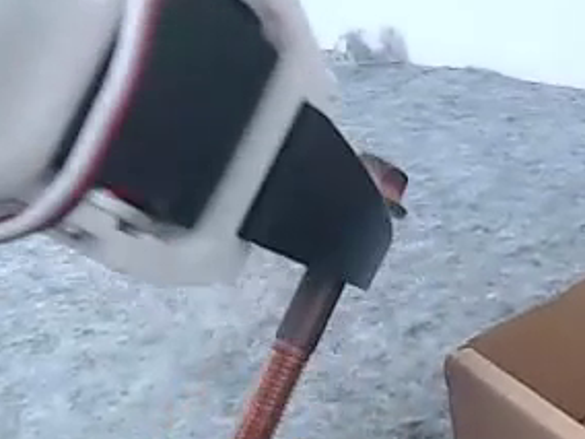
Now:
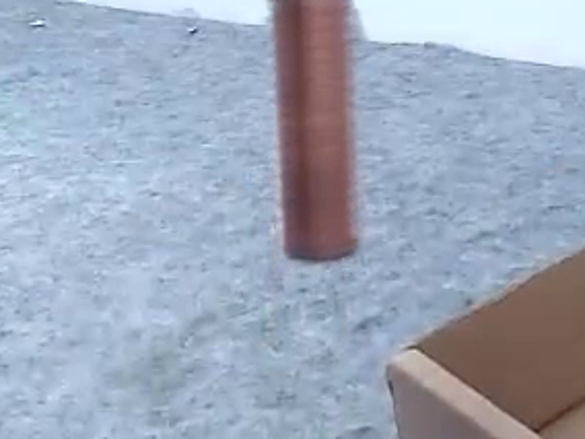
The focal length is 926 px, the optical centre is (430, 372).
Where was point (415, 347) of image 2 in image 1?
[468, 346]
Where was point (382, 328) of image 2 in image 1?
[430, 333]
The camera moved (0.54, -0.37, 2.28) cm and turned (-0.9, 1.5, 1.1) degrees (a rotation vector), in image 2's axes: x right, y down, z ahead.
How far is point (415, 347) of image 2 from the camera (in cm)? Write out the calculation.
Match in image 1: (468, 346)
Lens distortion: small
Corrected for the turn = (468, 346) rotated by (0.9, -1.5, -1.1) degrees = (443, 331)
Parallax in x = 443 - 415 = 28 px
Pixels from centre = 443 - 430 = 13 px
Depth = (focal length × move right - pixels from centre × move ahead) / parallax = (926 × 0.54 - 13 × 2.28) / 28 = (500.04 - 29.64) / 28 = 470.4 / 28 = 16.8 cm
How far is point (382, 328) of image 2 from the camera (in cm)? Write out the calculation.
Match in image 1: (430, 333)
Lens distortion: small
Corrected for the turn = (430, 333) rotated by (0.9, -1.5, -1.1) degrees = (405, 319)
Parallax in x = 405 - 382 = 23 px
Pixels from centre = 405 - 430 = -25 px
Depth = (focal length × move right - pixels from centre × move ahead) / parallax = (926 × 0.54 - (-25) × 2.28) / 23 = (500.04 - (-57)) / 23 = 557.04 / 23 = 24.2 cm
